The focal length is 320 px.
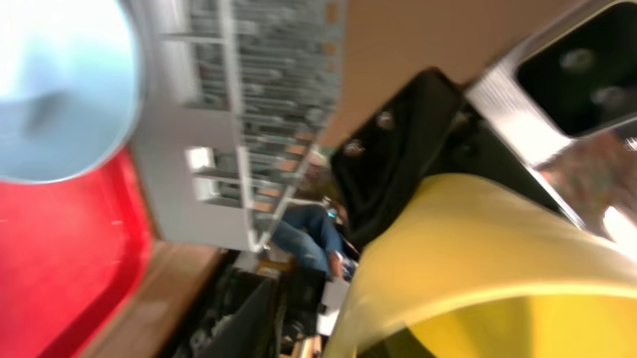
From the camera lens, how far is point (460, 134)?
14.5 cm

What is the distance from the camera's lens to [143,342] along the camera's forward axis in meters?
0.333

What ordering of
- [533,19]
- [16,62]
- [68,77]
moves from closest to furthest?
[16,62], [68,77], [533,19]

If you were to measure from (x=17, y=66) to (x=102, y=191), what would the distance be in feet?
0.340

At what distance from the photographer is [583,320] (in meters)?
0.098

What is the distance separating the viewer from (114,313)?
11.33 inches

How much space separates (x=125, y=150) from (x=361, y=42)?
595 mm

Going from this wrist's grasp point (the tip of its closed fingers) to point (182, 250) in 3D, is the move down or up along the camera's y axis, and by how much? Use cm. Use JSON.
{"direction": "down", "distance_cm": 4.9}

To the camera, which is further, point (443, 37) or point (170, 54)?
point (443, 37)

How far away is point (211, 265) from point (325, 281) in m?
0.164

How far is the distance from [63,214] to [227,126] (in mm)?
130

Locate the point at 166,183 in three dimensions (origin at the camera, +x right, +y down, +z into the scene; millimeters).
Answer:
(-143, 3, 302)

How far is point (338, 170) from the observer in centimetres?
13.8

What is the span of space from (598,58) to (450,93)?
5.3 centimetres

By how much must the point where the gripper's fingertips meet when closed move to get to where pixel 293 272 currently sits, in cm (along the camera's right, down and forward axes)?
(-3.5, 9.5, 35.3)

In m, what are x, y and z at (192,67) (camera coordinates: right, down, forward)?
(-0.096, -0.086, 0.244)

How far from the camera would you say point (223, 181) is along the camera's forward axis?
29.1 cm

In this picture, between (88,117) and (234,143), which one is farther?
(234,143)

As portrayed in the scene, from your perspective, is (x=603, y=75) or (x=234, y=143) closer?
(x=603, y=75)

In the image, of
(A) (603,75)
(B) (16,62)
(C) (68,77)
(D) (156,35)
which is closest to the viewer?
(A) (603,75)

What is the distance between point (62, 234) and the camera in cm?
22.5

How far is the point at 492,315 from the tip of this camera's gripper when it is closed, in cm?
6.7

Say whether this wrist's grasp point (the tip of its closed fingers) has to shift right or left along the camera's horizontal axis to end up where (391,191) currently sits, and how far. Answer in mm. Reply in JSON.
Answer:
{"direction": "right", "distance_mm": 24}

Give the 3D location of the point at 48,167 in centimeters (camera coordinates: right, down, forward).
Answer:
(-14.9, -0.7, 17.6)

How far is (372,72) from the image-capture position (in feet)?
2.445

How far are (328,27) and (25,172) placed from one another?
1.866 feet

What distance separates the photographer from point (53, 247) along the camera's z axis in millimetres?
220
